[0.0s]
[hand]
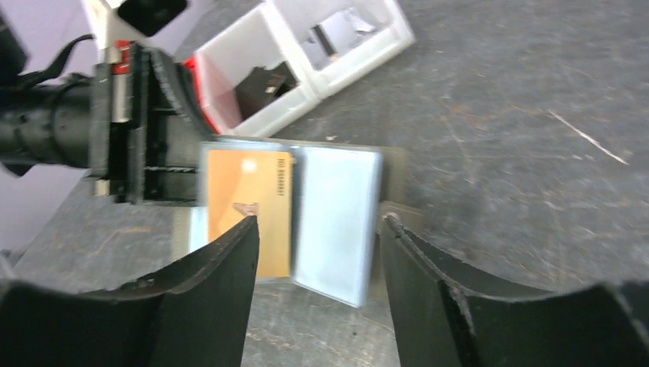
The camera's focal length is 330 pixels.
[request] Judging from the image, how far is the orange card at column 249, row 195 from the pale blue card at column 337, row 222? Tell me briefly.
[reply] Straight line: 58 mm.
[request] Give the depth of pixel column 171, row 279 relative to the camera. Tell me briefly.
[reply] The depth is 78 mm.
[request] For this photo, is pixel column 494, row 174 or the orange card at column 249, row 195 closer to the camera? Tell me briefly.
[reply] Should be the orange card at column 249, row 195.
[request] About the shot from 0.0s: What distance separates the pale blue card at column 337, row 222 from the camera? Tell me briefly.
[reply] It's about 204 mm away.
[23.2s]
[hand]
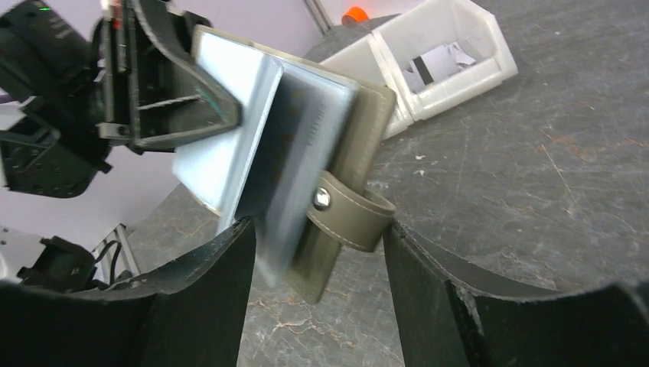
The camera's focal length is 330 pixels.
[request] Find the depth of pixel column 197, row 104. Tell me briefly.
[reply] I'd estimate 199 mm.
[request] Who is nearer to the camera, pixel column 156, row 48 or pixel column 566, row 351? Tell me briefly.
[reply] Pixel column 566, row 351 is closest.
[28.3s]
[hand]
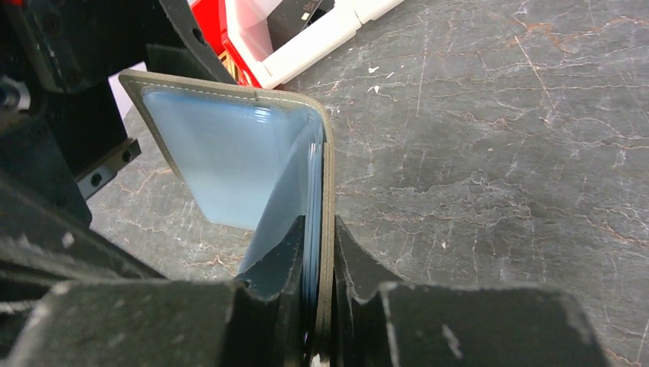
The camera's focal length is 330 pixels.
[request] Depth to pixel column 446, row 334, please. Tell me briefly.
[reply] Its depth is about 31 mm.
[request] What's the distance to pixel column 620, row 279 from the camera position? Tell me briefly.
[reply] Around 172 mm.
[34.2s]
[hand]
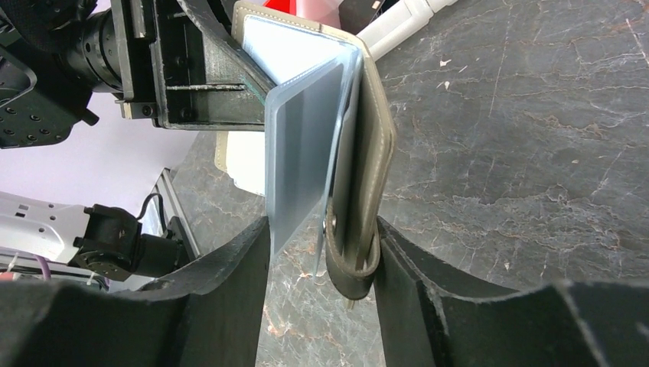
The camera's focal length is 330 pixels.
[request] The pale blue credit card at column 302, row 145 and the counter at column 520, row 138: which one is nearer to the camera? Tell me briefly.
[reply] The closer one is the pale blue credit card.
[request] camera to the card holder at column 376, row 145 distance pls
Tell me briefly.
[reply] Estimated at 113 mm.
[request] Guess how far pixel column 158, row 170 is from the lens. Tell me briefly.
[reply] 773 mm.
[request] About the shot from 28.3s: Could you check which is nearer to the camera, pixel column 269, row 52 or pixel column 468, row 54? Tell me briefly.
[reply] That would be pixel column 468, row 54.
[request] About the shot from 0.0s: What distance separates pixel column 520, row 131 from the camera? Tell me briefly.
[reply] Roughly 283 mm from the viewpoint.
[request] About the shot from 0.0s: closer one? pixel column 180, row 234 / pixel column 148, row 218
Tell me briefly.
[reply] I'd say pixel column 180, row 234.
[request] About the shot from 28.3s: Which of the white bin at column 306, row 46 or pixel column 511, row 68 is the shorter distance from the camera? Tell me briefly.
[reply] Pixel column 511, row 68 is nearer.
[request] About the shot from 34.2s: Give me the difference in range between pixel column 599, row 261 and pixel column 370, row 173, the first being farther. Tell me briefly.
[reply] My estimate is 60 mm.
